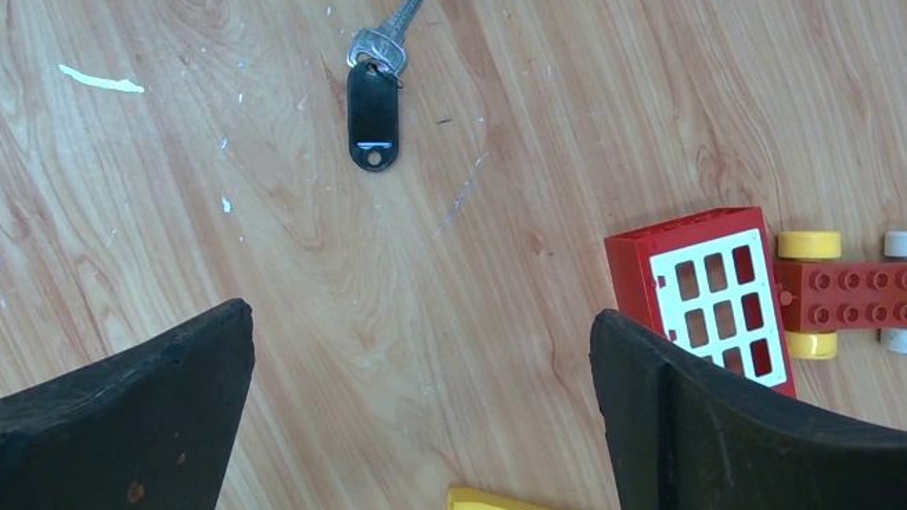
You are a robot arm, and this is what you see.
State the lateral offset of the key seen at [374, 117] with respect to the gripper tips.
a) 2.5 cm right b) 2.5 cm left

b) 2.5 cm left

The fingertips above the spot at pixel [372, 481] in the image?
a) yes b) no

a) yes

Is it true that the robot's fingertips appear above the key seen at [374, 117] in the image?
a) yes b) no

b) no

